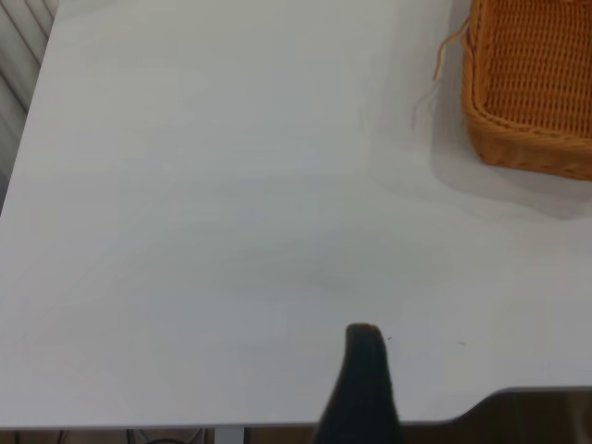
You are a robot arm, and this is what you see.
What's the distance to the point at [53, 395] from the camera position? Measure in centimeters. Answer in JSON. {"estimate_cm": 45.1}
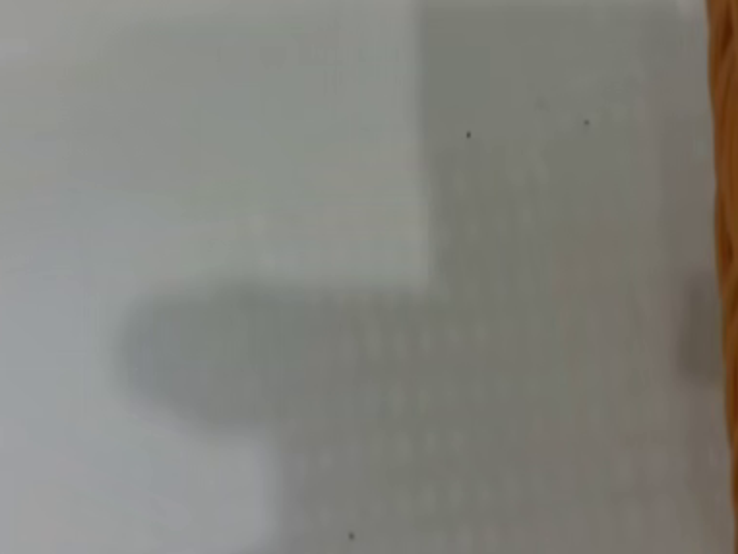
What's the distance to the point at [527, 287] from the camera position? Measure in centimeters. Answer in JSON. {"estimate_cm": 28.5}
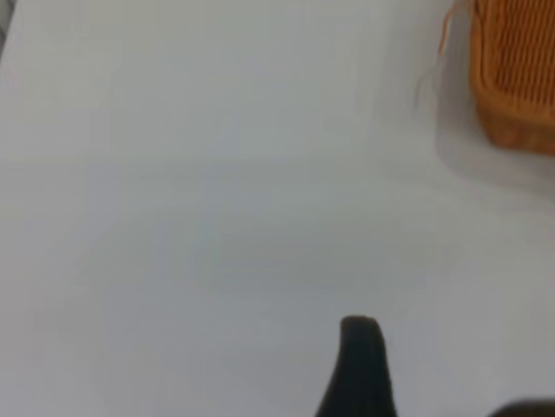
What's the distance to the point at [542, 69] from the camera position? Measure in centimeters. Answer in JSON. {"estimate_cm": 54.8}
